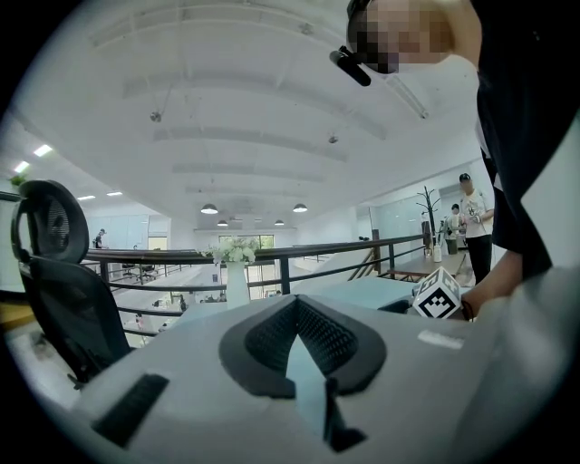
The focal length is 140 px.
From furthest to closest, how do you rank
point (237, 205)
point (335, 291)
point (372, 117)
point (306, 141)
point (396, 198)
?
point (237, 205) > point (396, 198) > point (306, 141) > point (372, 117) > point (335, 291)

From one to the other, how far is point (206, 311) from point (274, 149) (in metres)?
3.871

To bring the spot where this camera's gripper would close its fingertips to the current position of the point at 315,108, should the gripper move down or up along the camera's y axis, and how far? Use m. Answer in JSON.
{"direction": "up", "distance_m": 2.422}

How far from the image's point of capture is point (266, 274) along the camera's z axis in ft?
22.971

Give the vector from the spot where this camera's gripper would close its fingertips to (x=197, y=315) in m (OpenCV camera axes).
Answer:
(-0.428, 0.321, 0.356)

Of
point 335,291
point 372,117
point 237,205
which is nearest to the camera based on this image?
point 335,291

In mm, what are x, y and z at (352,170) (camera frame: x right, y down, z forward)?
(1955, -1959, 4124)

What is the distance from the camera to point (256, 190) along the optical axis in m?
5.273

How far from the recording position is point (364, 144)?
321.5 centimetres

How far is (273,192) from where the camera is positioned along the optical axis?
5508 millimetres

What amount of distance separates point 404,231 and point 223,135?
5.980 meters

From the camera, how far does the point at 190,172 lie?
3.496m

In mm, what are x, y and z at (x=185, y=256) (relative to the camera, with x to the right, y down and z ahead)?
(-671, 167, 712)

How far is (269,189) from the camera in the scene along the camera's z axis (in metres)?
5.360

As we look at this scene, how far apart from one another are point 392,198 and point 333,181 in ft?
7.291

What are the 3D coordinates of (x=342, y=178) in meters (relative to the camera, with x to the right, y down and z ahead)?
(1.730, -1.830, 4.595)

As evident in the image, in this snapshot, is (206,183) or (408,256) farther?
(206,183)

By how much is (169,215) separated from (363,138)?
6268 mm

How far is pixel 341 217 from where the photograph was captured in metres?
4.722

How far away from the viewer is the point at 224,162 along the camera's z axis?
3690mm

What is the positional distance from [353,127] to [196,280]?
768.6cm

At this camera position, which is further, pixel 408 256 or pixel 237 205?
pixel 237 205

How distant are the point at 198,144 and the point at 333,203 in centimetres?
469.9

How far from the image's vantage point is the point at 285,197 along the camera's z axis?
610.1cm

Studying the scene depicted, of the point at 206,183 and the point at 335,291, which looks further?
the point at 206,183

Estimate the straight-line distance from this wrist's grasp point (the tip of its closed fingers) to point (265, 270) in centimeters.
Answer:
737.7

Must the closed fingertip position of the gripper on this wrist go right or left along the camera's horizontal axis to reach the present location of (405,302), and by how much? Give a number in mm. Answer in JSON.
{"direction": "right", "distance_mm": 266}
